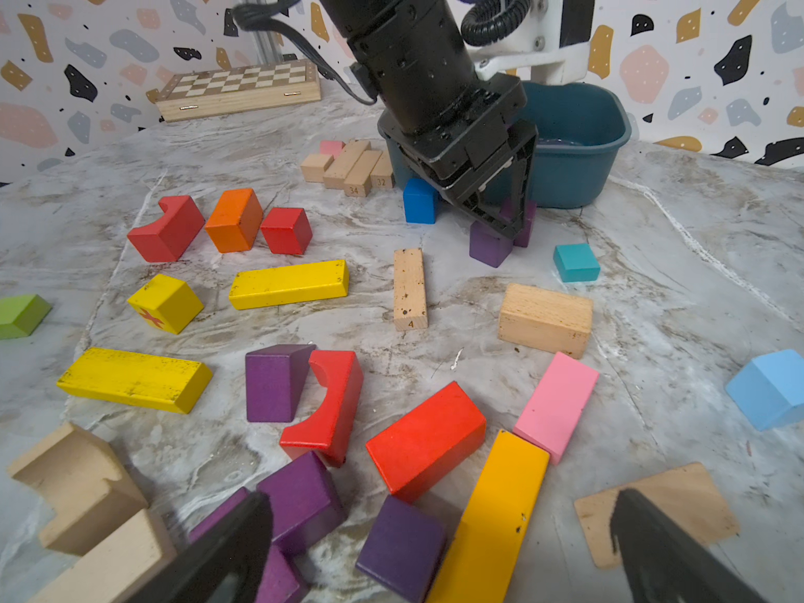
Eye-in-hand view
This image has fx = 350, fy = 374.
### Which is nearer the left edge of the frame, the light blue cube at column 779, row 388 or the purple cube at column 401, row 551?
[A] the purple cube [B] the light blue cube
[A]

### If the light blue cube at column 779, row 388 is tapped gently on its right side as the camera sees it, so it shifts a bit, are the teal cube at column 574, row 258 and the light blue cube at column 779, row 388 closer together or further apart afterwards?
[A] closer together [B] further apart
[A]

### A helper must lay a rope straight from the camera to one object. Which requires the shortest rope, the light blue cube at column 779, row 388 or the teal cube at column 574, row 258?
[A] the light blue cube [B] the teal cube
[A]

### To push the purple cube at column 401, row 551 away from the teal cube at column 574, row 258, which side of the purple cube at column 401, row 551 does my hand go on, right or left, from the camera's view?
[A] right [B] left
[A]

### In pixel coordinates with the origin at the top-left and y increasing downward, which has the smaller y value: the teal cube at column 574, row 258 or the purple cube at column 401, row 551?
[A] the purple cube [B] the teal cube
[B]

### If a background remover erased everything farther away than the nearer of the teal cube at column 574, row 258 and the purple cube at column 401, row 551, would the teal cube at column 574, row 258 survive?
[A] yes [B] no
[B]

